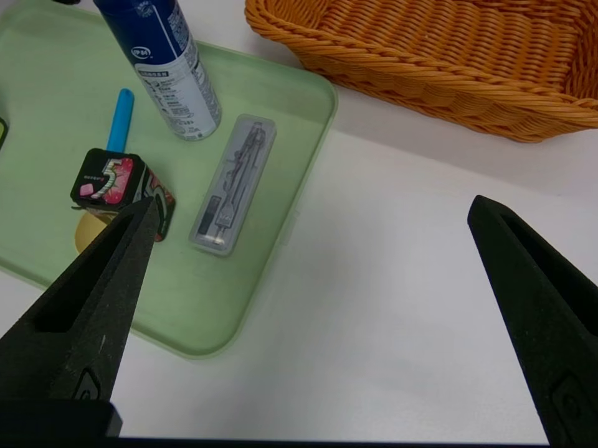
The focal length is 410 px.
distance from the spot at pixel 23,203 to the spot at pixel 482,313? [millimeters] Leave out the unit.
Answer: 396
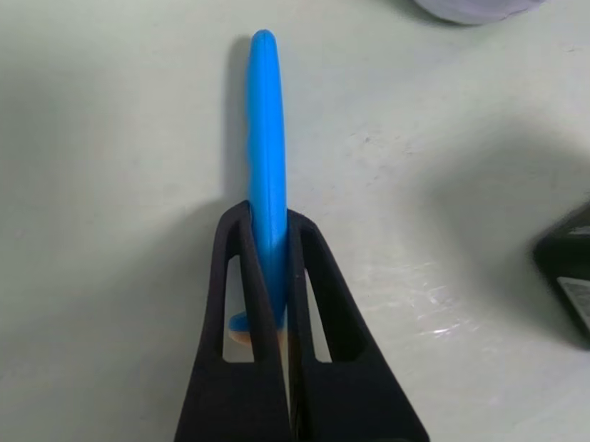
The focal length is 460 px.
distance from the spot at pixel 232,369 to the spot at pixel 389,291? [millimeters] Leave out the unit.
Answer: 72
